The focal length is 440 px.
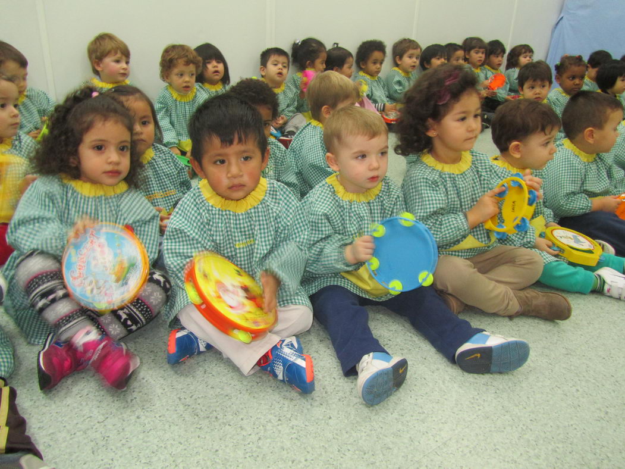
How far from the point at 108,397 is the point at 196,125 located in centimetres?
77

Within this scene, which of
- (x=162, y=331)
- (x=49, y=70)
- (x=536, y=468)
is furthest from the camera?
(x=49, y=70)

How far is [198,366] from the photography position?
129cm

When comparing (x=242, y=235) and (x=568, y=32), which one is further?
(x=568, y=32)

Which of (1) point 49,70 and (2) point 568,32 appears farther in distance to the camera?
(2) point 568,32

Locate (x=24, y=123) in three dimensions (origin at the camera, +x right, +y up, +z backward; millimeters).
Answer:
(-1554, 597, -2369)

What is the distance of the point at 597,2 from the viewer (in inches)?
217

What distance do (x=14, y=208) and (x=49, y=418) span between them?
742 millimetres

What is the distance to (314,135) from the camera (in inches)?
84.4

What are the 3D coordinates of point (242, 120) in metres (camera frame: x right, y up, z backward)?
(-0.20, 0.32, -1.24)

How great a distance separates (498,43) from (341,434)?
554cm

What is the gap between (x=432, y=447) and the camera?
3.38 feet

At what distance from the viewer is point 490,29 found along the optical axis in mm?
5570

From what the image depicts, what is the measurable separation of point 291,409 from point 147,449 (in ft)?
1.15

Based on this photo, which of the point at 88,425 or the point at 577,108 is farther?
the point at 577,108

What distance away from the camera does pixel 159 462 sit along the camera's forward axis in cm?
97

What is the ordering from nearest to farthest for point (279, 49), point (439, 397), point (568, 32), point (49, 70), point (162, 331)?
point (439, 397) → point (162, 331) → point (49, 70) → point (279, 49) → point (568, 32)

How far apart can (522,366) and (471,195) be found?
601 millimetres

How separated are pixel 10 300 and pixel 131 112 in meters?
0.74

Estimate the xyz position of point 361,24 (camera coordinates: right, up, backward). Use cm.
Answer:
(50, 213, -448)

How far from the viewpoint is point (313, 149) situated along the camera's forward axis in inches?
82.3

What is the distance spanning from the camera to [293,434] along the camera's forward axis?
1.06 m

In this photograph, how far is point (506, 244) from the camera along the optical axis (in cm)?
168
